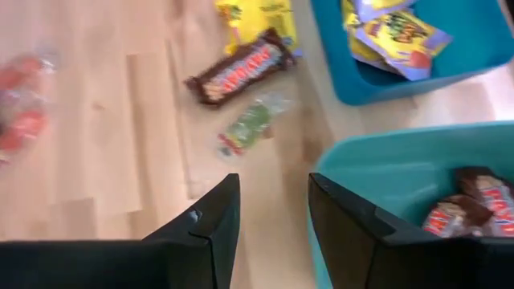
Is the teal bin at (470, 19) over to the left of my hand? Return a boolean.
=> false
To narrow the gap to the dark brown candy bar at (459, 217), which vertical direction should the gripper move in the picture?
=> down
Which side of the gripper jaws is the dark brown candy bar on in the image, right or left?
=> right
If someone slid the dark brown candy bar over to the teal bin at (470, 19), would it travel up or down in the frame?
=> up
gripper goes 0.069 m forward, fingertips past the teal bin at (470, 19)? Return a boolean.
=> false
